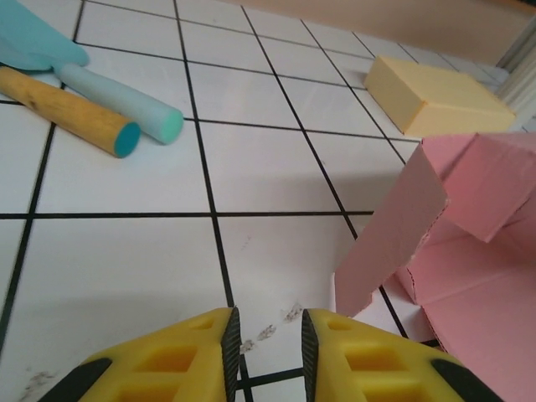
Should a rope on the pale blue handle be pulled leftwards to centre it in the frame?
No

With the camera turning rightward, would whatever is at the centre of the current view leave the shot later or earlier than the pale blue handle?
Later

